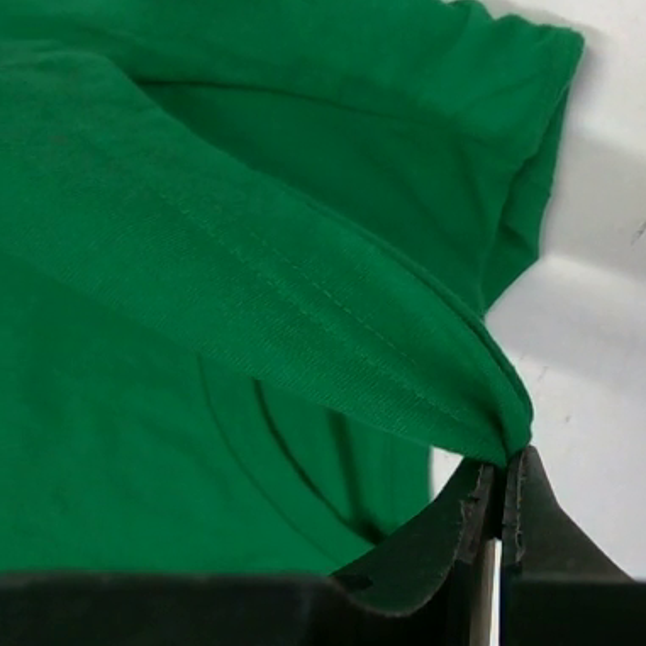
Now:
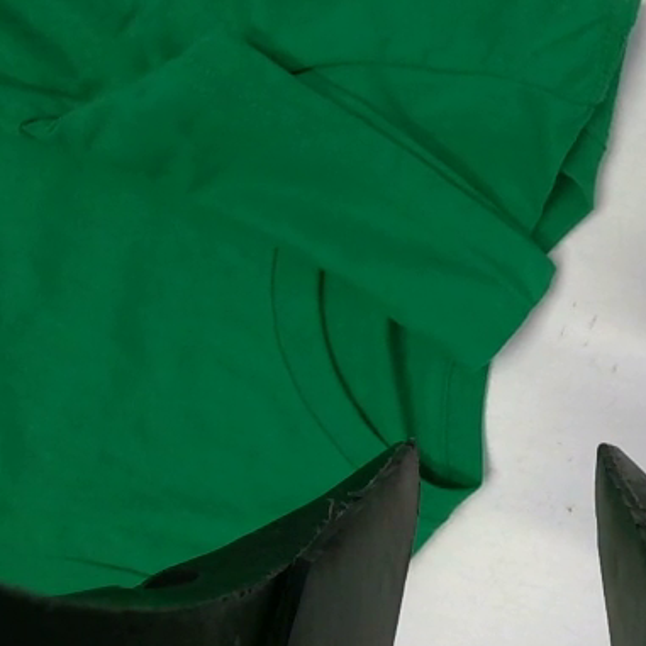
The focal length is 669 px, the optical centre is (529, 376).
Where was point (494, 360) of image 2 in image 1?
hidden
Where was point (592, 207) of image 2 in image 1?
[538, 255]
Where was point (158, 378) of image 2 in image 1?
[78, 443]
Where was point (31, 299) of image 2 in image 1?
out of view
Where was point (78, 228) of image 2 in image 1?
out of view
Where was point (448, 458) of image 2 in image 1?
[394, 514]
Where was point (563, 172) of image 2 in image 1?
[503, 223]
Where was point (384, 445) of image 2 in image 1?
[326, 505]
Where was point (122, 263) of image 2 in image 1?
[31, 322]
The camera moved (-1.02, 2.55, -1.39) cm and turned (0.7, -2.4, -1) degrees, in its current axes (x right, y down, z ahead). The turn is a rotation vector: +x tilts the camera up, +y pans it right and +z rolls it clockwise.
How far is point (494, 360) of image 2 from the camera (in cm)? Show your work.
In image 1: hidden, so can't triangulate
Depth ≈ 28.8 cm
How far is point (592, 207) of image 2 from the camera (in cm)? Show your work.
In image 1: (538, 255)
Lens distortion: small
Corrected for the turn = (538, 255) rotated by (-0.7, 2.4, 1) degrees = (568, 264)
Shift in y = 264 - 207 = 57 px
Pixels from centre = 264 - 376 = -112 px
Depth = (focal length · move down - pixels from centre · move ahead) / shift = (669 · 2.55 - (-112) · (-1.39)) / 57 = (1705.95 - 155.68) / 57 = 1550.27 / 57 = 27.2 cm
